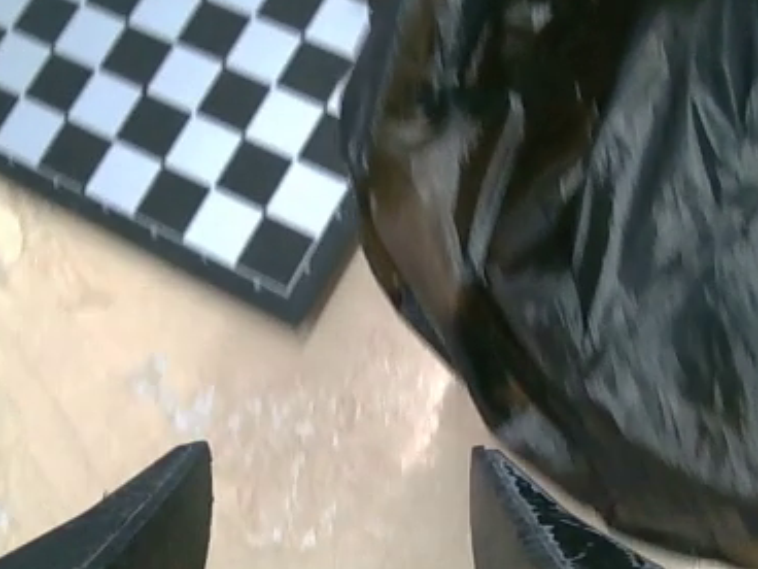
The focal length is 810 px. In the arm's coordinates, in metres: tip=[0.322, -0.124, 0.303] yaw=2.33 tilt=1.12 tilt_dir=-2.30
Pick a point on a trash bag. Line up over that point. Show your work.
Trash bag: pixel (686, 102)
Going straight down, the gripper lands at: (449, 528)
Gap right in the picture ≈ 0.075 m
Gap up in the picture ≈ 0.085 m
Picture right, in the arm's axes = (cos(yaw), sin(yaw)) = (cos(2.33), sin(2.33)) = (-0.688, 0.725)
Picture up, in the arm's axes = (-sin(yaw), cos(yaw)) = (-0.725, -0.688)
Move = gap right × picture right + gap up × picture up = 0.075 × (-0.688, 0.725) + 0.085 × (-0.725, -0.688) = (-0.113, -0.004) m
Goal = tip + move = (0.322, -0.124) + (-0.113, -0.004) = (0.209, -0.128) m
Length of the move = √((-0.113)² + (-0.004)²) = 0.113 m
Lined up before the move (within 0.02 m)? 0.113 ≥ 0.02, so no
